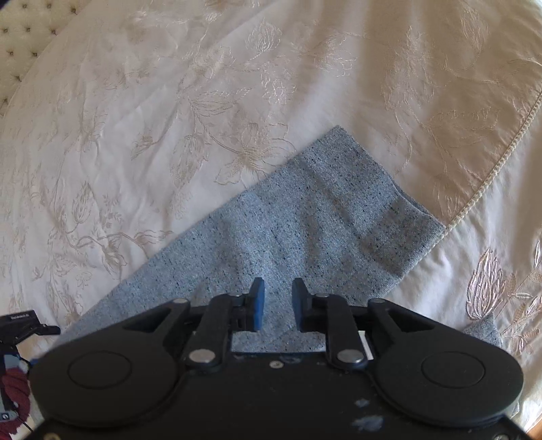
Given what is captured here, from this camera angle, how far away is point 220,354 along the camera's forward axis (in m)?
0.057

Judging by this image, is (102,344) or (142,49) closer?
(102,344)

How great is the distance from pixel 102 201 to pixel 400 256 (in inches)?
11.67

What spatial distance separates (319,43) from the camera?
221 millimetres

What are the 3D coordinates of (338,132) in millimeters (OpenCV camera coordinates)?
(50, -77, 194)

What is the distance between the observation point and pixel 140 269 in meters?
0.204

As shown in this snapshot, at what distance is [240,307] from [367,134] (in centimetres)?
17.1

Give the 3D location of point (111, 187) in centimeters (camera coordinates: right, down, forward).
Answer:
(-18.4, -4.3, 23.3)

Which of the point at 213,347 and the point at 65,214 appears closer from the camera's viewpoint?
the point at 213,347

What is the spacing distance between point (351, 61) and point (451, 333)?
252 mm

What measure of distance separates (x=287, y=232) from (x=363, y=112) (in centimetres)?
12.6

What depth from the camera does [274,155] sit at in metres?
0.206

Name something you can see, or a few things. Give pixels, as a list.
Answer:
- tufted headboard [20,41]

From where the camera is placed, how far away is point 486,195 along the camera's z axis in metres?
0.147

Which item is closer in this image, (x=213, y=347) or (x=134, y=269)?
(x=213, y=347)

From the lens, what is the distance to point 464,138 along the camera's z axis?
15.9 centimetres

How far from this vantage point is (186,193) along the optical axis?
21.3 cm

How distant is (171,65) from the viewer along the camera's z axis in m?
0.262
